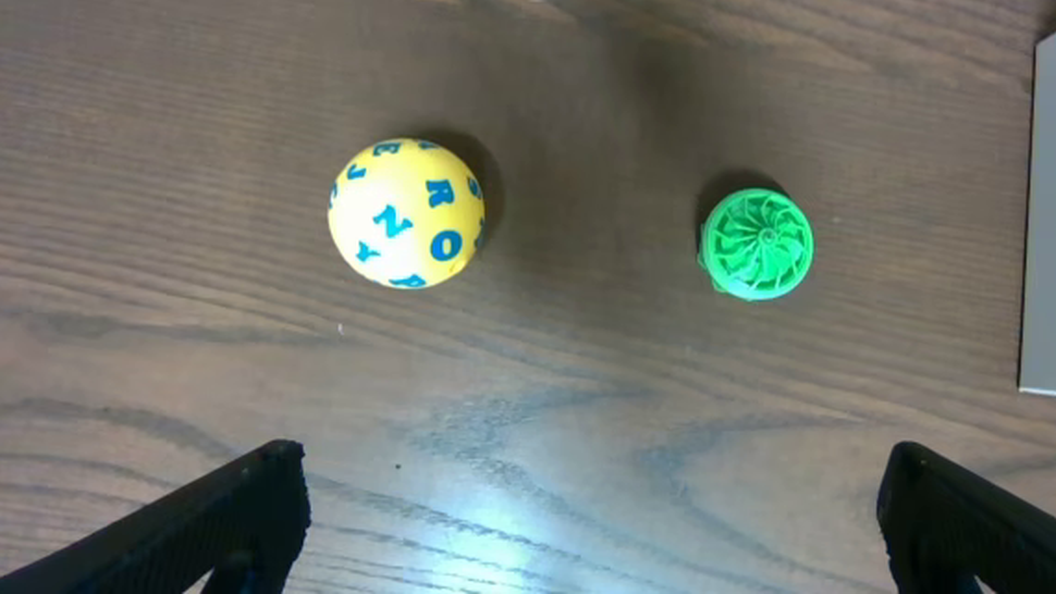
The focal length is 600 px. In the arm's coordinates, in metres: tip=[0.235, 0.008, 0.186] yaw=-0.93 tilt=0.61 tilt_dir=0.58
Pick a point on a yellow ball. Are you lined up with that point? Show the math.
Yellow ball: at (405, 195)
Going straight down, the gripper lands at: (563, 394)
Error right in the image ≈ -0.064 m
Error up in the image ≈ 0.081 m
Image right, in the arm's axes = (cos(yaw), sin(yaw)) = (cos(-0.93), sin(-0.93)) = (0.598, -0.802)
Image up, in the arm's axes = (-sin(yaw), cos(yaw)) = (0.802, 0.598)
Move = error right * image right + error up * image up = -0.064 * (0.598, -0.802) + 0.081 * (0.802, 0.598) = (0.027, 0.100) m
Goal = tip + move = (0.235, 0.008) + (0.027, 0.100) = (0.262, 0.108) m
Distance to move = sqrt(0.027^2 + 0.100^2) = 0.104 m
Lined up (within 0.02 m)? 0.104 >= 0.02, so no
